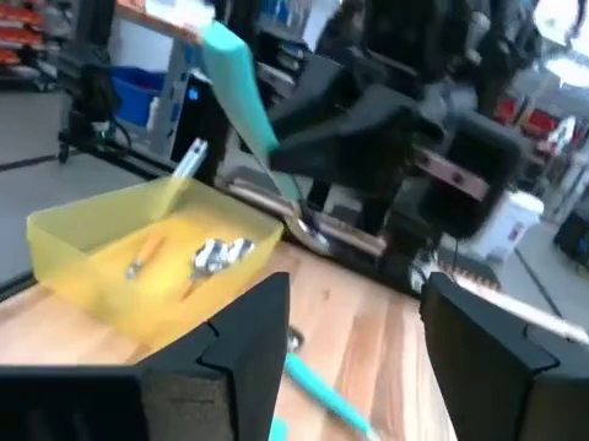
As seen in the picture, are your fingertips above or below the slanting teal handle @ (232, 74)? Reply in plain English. In the picture, the fingertips are below the slanting teal handle @ (232, 74).
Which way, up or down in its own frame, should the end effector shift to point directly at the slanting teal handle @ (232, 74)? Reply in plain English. In the gripper frame, pointing straight at the slanting teal handle @ (232, 74) requires the gripper to move up.
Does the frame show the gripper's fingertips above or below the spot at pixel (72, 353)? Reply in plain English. In the frame, the gripper's fingertips are above the spot at pixel (72, 353).
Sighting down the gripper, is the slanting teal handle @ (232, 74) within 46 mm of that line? no
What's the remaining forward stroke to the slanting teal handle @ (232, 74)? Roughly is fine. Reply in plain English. To be level with the slanting teal handle @ (232, 74), the gripper must still advance 53 mm.
